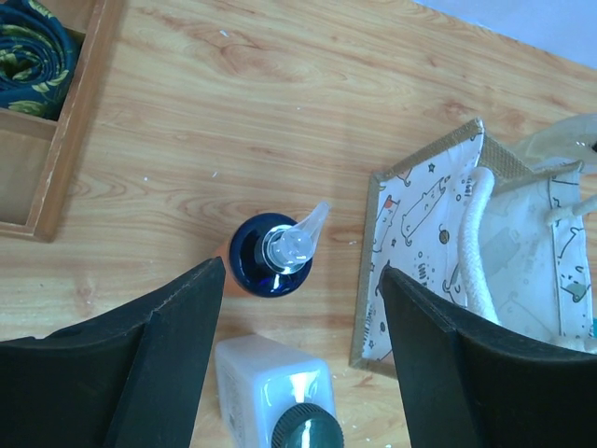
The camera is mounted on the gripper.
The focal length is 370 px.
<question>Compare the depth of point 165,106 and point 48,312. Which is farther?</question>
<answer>point 165,106</answer>
